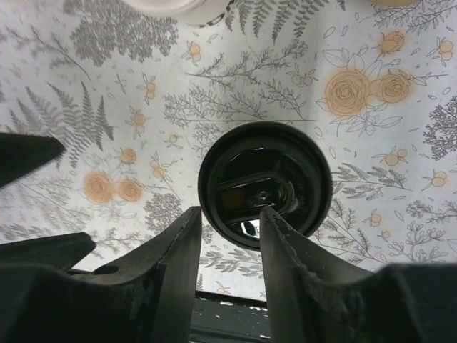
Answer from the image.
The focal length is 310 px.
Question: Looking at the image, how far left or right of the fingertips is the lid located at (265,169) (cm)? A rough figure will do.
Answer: right 2 centimeters

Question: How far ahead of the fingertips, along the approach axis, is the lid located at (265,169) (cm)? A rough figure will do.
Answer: 4 centimeters

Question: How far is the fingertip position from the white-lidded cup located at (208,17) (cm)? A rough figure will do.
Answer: 18 centimeters

